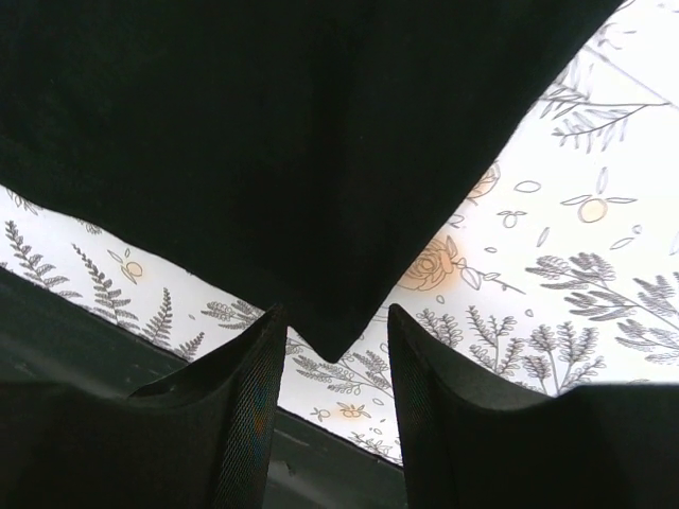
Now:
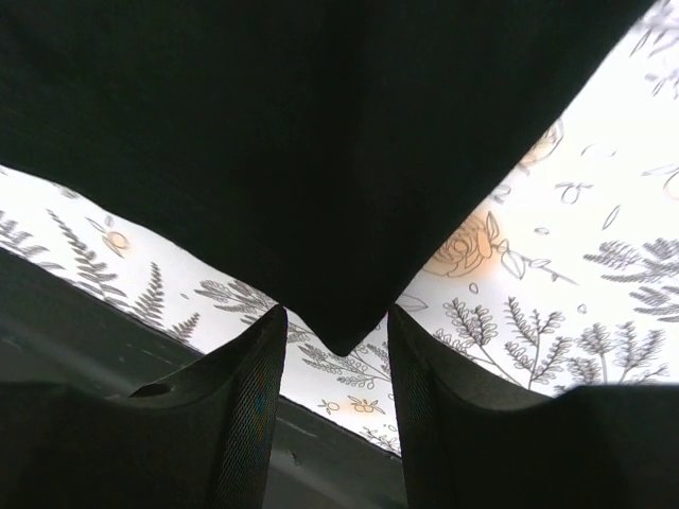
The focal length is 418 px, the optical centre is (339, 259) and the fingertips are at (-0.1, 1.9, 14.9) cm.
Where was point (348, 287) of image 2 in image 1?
[336, 302]
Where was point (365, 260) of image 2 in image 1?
[349, 278]
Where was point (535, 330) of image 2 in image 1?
[493, 333]
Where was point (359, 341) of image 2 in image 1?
[345, 350]
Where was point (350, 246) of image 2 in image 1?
[337, 267]
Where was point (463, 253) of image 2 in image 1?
[429, 270]
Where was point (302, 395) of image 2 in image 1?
[296, 404]
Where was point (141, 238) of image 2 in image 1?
[155, 265]
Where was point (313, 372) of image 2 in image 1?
[306, 382]
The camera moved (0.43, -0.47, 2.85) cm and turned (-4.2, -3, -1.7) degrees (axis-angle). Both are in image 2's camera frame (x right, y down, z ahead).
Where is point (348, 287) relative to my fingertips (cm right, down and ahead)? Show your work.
In image 1: (336, 302)
Lens distortion: small
With the camera's turn undone = (336, 302) rotated by (4.2, 3, 1.7) degrees = (357, 271)
Parallax in y = 271 - 287 = -16 px
Pixels from centre = 271 - 259 = 12 px
Depth = (focal length · move down - pixels from centre · move ahead) / parallax = (418 · (-0.47) - 12 · 2.85) / (-16) = (-196.46 - 34.2) / (-16) = -230.66 / (-16) = 14.4 cm
Right of the camera = (x - centre x) · depth / focal length = (348 - 339) · 14.4 / 418 = 0.3 cm
Down from the camera = (y - centre y) · depth / focal length = (287 - 259) · 14.4 / 418 = 1.0 cm
From the fingertips = (right, down, depth) - fingertips = (0.3, 1.0, 14.4) - (-0.1, 1.9, 14.9) = (0.4, -0.9, -0.5) cm
Would the fingertips close on that exact spot? maybe
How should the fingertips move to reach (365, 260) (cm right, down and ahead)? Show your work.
In image 1: (349, 278)
Lens distortion: small
With the camera's turn undone = (349, 278) rotated by (4.2, 3, 1.7) degrees = (371, 248)
Parallax in y = 248 - 260 = -12 px
Pixels from centre = 248 - 259 = -11 px
Depth = (focal length · move down - pixels from centre · move ahead) / parallax = (418 · (-0.47) - (-11) · 2.85) / (-12) = (-196.46 - (-31.35)) / (-12) = -165.11 / (-12) = 13.8 cm
Right of the camera = (x - centre x) · depth / focal length = (365 - 339) · 13.8 / 418 = 0.9 cm
Down from the camera = (y - centre y) · depth / focal length = (260 - 259) · 13.8 / 418 = 0.0 cm
From the fingertips = (right, down, depth) - fingertips = (0.9, 0.0, 13.8) - (-0.1, 1.9, 14.9) = (1.0, -1.9, -1.1) cm
Would the fingertips close on that exact spot? no
